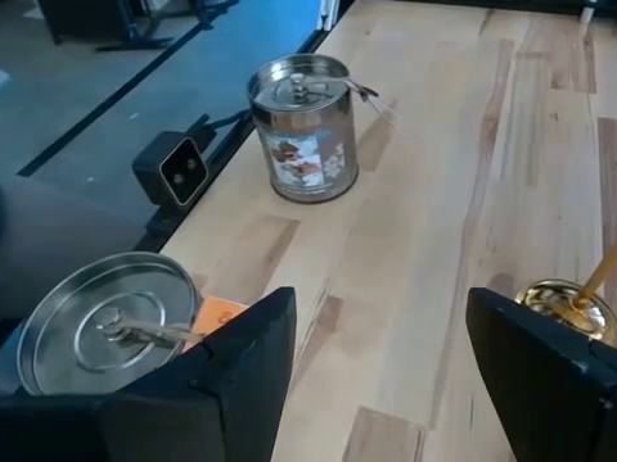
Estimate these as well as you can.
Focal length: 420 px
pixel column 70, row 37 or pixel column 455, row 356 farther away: Pixel column 70, row 37
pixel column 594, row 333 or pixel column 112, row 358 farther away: Pixel column 594, row 333
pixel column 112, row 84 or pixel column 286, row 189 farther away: Pixel column 112, row 84
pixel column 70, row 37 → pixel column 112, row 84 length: 69 cm
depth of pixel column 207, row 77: 219 cm
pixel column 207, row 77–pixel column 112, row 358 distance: 222 cm
